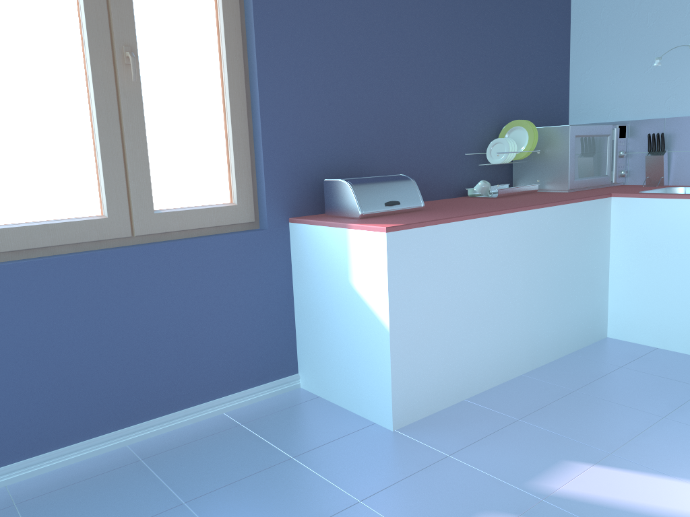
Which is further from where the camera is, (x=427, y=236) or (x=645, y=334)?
(x=645, y=334)

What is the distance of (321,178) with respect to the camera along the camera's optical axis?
2.60 metres

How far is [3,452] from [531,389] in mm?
1966

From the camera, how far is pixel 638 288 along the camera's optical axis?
2.96 metres

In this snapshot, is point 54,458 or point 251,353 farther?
point 251,353

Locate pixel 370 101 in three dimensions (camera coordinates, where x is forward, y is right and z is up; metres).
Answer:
(2.73, 0.12, 0.72)

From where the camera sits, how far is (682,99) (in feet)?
10.6

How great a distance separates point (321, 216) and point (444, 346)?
2.43ft

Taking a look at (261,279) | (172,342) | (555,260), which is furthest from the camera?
(555,260)

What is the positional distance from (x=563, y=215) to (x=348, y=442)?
1.45m

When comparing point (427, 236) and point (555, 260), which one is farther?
point (555, 260)

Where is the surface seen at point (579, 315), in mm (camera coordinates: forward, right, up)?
(2920, 1144, -278)

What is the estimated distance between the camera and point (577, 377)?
8.54 ft

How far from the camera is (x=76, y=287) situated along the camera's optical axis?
6.59ft

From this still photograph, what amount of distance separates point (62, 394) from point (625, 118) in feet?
10.6

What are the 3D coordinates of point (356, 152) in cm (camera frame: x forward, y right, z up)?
(271, 5, 48)

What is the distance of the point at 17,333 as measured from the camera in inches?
75.1

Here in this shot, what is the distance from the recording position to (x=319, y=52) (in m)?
2.52

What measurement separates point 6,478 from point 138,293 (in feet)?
2.34

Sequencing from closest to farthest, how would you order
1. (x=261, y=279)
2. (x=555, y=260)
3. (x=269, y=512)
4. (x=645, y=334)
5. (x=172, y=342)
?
(x=269, y=512) < (x=172, y=342) < (x=261, y=279) < (x=555, y=260) < (x=645, y=334)

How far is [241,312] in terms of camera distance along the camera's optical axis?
242 cm

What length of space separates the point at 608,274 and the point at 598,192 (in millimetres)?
425

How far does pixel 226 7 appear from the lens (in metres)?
2.29
